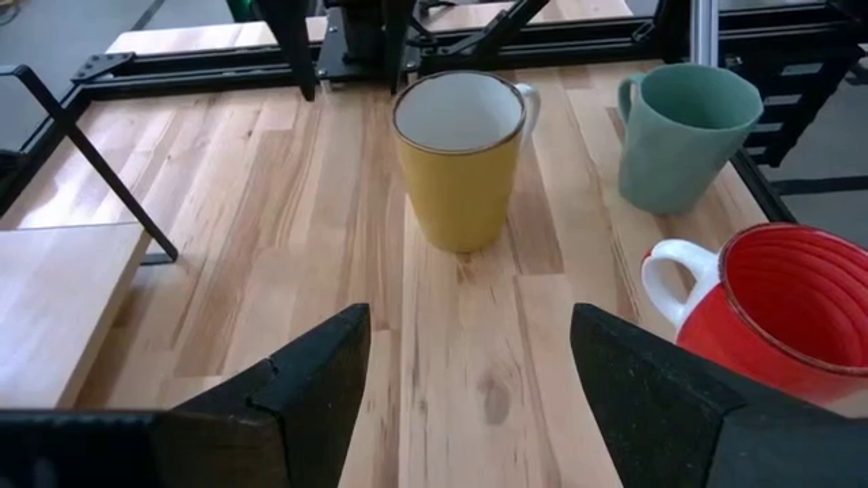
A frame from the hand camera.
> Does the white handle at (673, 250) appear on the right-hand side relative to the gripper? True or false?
true
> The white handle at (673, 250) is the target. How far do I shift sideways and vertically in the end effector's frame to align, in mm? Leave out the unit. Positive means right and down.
129, 34
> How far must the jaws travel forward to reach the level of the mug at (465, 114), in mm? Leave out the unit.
238
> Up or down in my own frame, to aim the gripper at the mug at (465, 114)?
up
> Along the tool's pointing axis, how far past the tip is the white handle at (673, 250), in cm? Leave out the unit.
14.7
